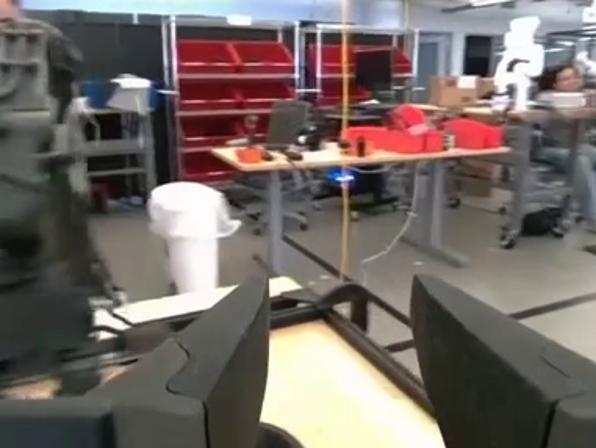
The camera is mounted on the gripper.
Can you estimate how far the spot at x=116, y=152 is from the spot at x=506, y=414? Give it in feet.
About 14.1 ft, straight-line.
Can you estimate how far the spot at x=430, y=171 is from the spot at x=504, y=436? Give it in feet.
About 11.0 ft, straight-line.
Can you estimate how far the spot at x=446, y=331 is from the spot at x=578, y=44? Give it in feet.
About 18.8 ft, straight-line.
Please tell me the depth of the spot at x=430, y=171 as seen from the camera. Give it in feet.
It's about 10.8 ft away.
Which one is deeper in the image, the spot at x=578, y=44 or the spot at x=116, y=152?
It would be the spot at x=578, y=44.
Give the depth of the spot at x=506, y=414 relative to the camera. Give it in feet.
0.2 ft, roughly.
What depth does the camera see the spot at x=504, y=436 at? Give it in feet.
0.2 ft, roughly.
Which of the spot at x=446, y=331 or the spot at x=418, y=235 is the shorter distance from the camera?
Should be the spot at x=446, y=331.
